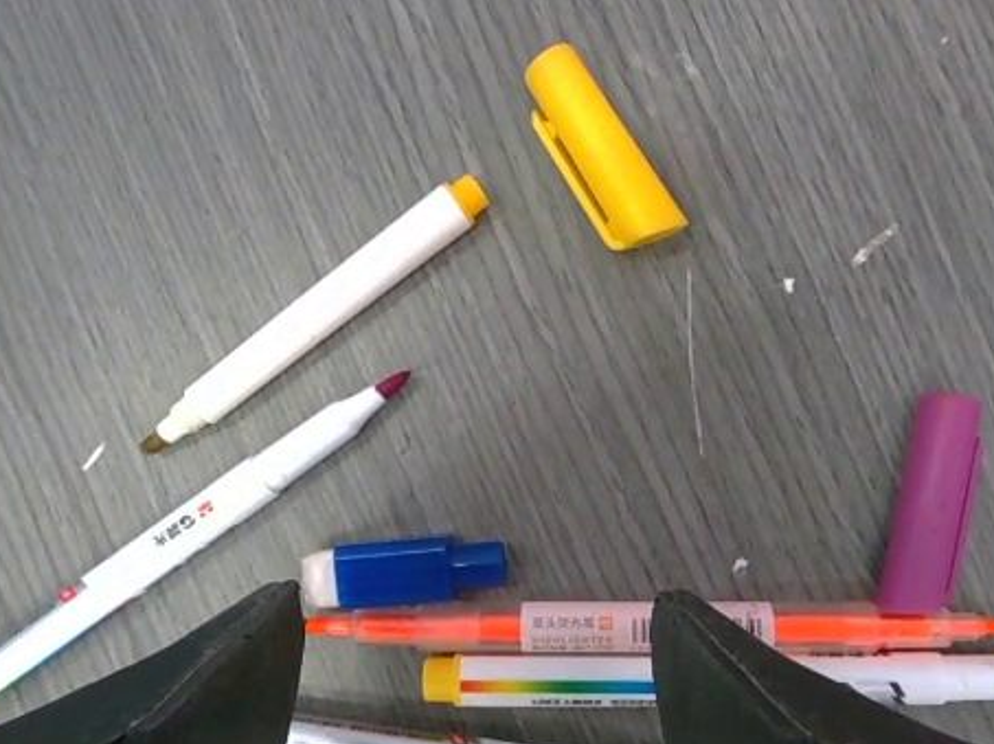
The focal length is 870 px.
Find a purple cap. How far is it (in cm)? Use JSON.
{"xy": [924, 554], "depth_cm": 15.8}
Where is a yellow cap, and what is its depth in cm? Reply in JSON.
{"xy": [608, 170], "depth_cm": 16.1}
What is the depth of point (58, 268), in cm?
18.5
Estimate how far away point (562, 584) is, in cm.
17.6
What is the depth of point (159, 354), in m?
0.183
